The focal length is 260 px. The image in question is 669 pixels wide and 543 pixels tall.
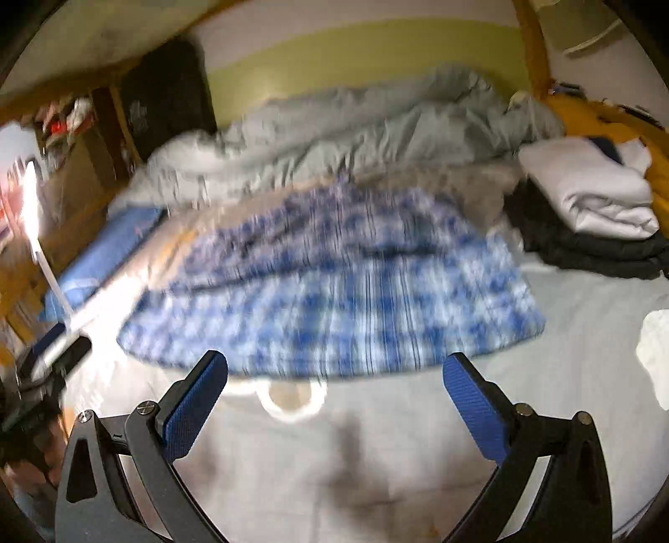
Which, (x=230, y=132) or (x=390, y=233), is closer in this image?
(x=390, y=233)

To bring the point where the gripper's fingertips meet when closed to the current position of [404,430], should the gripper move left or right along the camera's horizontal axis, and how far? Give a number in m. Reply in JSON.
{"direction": "right", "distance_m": 0.056}

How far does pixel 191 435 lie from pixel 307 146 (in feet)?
2.455

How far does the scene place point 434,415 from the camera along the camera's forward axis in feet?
0.578

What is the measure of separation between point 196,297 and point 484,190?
606 mm

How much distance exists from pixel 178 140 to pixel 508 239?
1.085m

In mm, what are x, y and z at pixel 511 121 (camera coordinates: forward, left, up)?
(535, -548, 486)

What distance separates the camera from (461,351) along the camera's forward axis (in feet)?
0.706

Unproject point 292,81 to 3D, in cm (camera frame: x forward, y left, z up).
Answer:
(82.6, 16.8, 82.0)

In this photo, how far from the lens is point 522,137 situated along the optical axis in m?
0.543

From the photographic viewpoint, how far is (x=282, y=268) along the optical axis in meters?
0.397

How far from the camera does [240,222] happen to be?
625 millimetres

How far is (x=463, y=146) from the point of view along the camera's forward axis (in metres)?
0.569

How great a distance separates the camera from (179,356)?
0.299 m

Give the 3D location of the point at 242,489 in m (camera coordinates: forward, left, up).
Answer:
(0.158, 0.078, -0.182)

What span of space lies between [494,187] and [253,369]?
0.577 metres

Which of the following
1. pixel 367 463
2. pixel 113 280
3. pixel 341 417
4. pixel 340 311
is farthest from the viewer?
pixel 113 280

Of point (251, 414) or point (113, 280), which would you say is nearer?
point (251, 414)

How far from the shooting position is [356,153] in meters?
0.633

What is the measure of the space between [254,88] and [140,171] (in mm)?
608

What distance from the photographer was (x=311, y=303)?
320 millimetres

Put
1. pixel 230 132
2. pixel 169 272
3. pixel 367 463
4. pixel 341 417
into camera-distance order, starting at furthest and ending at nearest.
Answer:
pixel 230 132 > pixel 169 272 > pixel 341 417 > pixel 367 463

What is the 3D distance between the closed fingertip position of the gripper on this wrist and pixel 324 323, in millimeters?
162

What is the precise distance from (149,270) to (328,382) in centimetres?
58.5

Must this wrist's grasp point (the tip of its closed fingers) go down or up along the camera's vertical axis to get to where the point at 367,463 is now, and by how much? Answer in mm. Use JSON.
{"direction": "down", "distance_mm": 106}

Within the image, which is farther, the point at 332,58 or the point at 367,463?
the point at 332,58

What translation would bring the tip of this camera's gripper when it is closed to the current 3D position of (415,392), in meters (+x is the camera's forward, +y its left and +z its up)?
(0.069, -0.070, -0.061)
